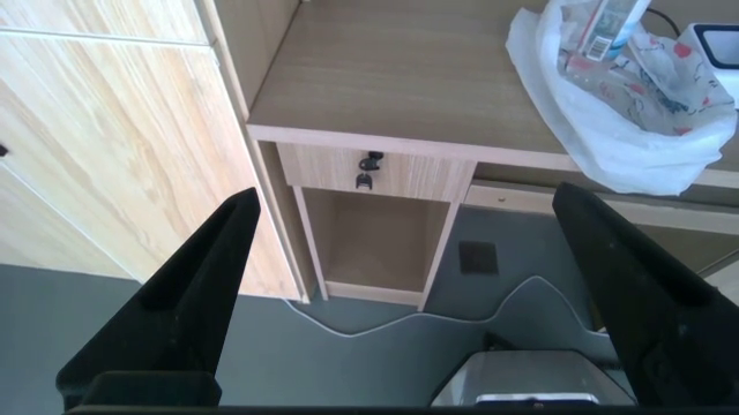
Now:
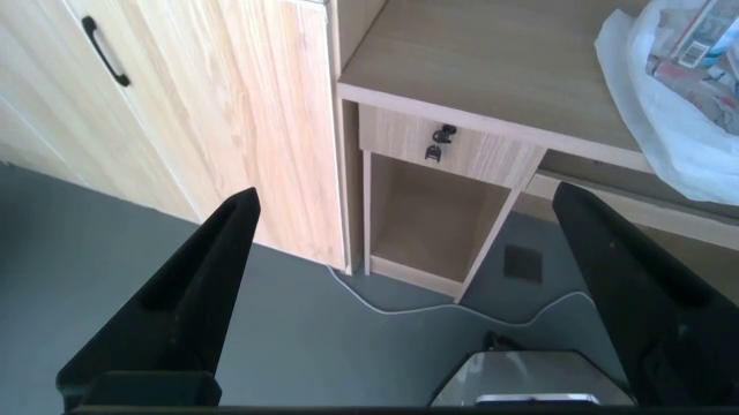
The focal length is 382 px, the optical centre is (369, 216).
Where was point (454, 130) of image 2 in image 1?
[381, 156]
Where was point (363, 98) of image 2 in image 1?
[278, 137]
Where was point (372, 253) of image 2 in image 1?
[326, 279]
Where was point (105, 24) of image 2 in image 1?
out of view
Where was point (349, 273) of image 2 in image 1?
[306, 302]
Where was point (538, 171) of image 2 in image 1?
[472, 182]
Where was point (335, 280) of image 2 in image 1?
[293, 311]
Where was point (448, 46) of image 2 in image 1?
[361, 65]
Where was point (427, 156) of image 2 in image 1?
[358, 184]
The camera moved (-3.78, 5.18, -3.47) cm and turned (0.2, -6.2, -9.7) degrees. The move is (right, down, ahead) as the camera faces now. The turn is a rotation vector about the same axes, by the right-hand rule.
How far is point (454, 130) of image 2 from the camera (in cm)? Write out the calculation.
Same point in image 1: (381, 156)
Lens distortion: small
Without the rotation = (381, 156) rotated by (-0.2, 6.2, 9.7) degrees = (432, 163)
Disparity in y = 163 - 130 = 33 px
Pixels from centre = 163 - 216 = -53 px
Depth = (focal length * move down - pixels from centre * move ahead) / disparity = (382 * 5.18 - (-53) * (-3.47)) / 33 = (1978.76 - 183.91) / 33 = 1794.85 / 33 = 54.4 cm
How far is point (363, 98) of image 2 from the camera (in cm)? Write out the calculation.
Same point in image 1: (278, 137)
Lens distortion: small
Without the rotation = (278, 137) rotated by (-0.2, 6.2, 9.7) degrees = (335, 129)
Disparity in y = 129 - 98 = 31 px
Pixels from centre = 129 - 216 = -87 px
Depth = (focal length * move down - pixels from centre * move ahead) / disparity = (382 * 5.18 - (-87) * (-3.47)) / 31 = (1978.76 - 301.89) / 31 = 1676.87 / 31 = 54.1 cm
